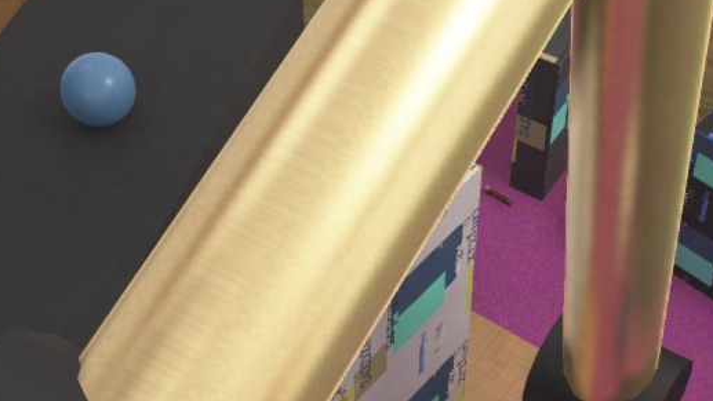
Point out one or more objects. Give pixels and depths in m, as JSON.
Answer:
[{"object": "ball", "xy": [97, 88], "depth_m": 0.776}]

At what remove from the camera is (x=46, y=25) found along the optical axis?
87.0cm

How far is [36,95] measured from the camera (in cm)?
82.5

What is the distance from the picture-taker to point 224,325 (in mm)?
339

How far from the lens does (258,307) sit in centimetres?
34.2

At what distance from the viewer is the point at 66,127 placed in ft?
2.645

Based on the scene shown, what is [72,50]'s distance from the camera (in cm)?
85.3

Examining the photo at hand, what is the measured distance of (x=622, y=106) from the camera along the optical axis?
0.615 metres

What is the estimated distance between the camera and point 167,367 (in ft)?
1.101
